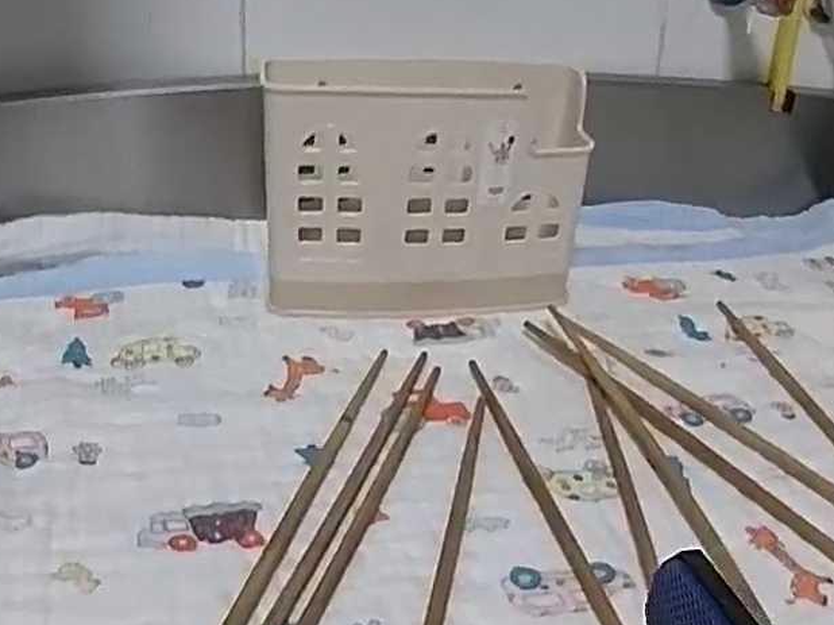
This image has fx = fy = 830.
Looking at this photo, what's the depth of the cream plastic utensil holder?
A) 46 cm B) 65 cm C) 33 cm D) 91 cm
Answer:
A) 46 cm
Judging by the image, how wide do you think the cream plastic utensil holder is?
A) 10 cm B) 3 cm C) 19 cm D) 5 cm
Answer:
C) 19 cm
How much distance separates the camera from the printed cloth?
A) 71 cm B) 125 cm C) 41 cm D) 219 cm
Answer:
C) 41 cm
